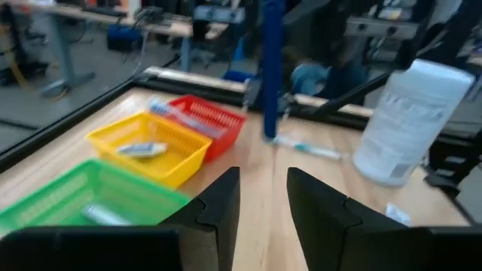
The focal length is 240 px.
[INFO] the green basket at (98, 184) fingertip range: 0.293 m.
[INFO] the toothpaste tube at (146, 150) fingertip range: 0.332 m.
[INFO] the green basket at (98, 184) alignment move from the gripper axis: Left: 0.202 m / down: 0.111 m.
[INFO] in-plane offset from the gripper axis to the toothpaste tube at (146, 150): Left: 0.169 m / down: 0.099 m.
